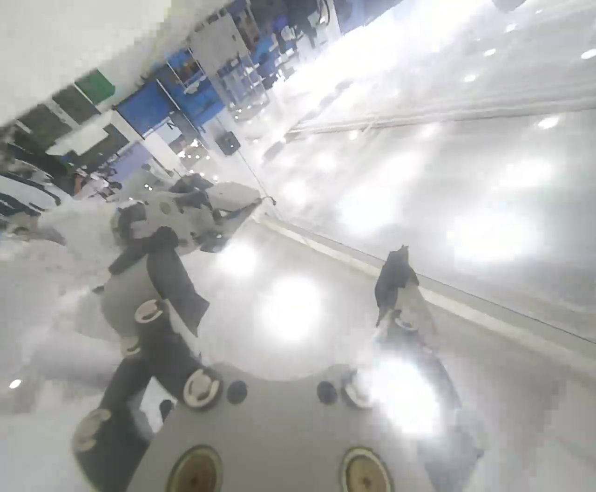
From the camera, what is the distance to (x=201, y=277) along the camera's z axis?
4.632 m
